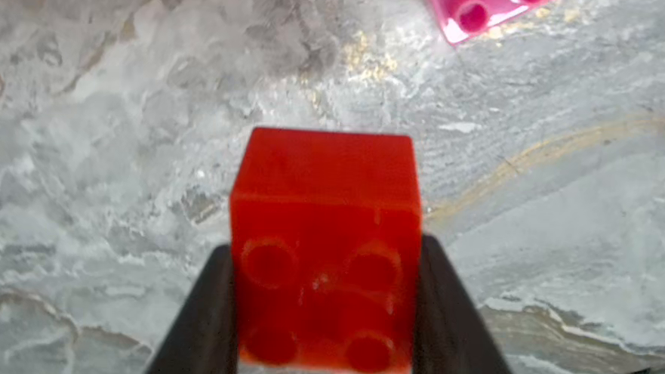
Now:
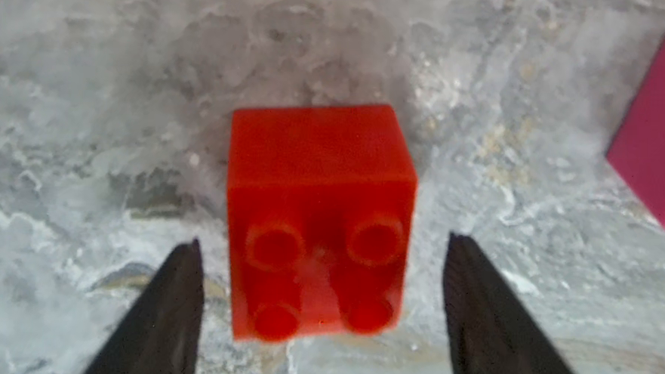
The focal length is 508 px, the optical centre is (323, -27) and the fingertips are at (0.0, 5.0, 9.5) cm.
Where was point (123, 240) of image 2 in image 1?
[203, 238]
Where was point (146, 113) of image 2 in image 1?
[159, 165]
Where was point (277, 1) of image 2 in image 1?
[170, 69]
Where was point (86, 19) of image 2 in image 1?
[98, 138]
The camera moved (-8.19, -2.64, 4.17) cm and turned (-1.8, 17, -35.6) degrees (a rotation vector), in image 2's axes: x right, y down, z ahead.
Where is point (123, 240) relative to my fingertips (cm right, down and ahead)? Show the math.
Same point in image 1: (203, 238)
Lens distortion: small
With the camera's turn undone = (203, 238) rotated by (1.8, -17, 35.6) degrees = (-119, 75)
Shift in x = -119 - 123 = -242 px
Pixels from centre = -119 - 323 = -442 px
Depth = (focal length * move right - pixels from centre * move ahead) / shift = (508 * (-8.19) - (-442) * 4.17) / (-242) = (-4160.52 - (-1843.14)) / (-242) = -2317.38 / (-242) = 9.6 cm
Right of the camera ≈ -3.8 cm
Down from the camera ≈ 4.7 cm
Offset = (right, down, depth) - fingertips = (-3.8, 4.7, 9.6) - (0.0, 5.0, 9.5) = (-3.8, -0.3, 0.1) cm
Between the fingers? maybe
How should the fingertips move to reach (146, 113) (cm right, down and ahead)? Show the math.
Same point in image 1: (159, 165)
Lens distortion: small
With the camera's turn undone = (159, 165) rotated by (1.8, -17, 35.6) degrees = (-118, -23)
Shift in x = -118 - 146 = -264 px
Pixels from centre = -118 - 323 = -441 px
Depth = (focal length * move right - pixels from centre * move ahead) / shift = (508 * (-8.19) - (-441) * 4.17) / (-264) = (-4160.52 - (-1838.97)) / (-264) = -2321.55 / (-264) = 8.8 cm
Right of the camera = (x - centre x) * depth / focal length = (146 - 323) * 8.8 / 508 = -3.1 cm
Down from the camera = (y - centre y) * depth / focal length = (113 - (-27)) * 8.8 / 508 = 2.4 cm
Offset = (right, down, depth) - fingertips = (-3.1, 2.4, 8.8) - (0.0, 5.0, 9.5) = (-3.1, -2.6, -0.7) cm
Between the fingers? no
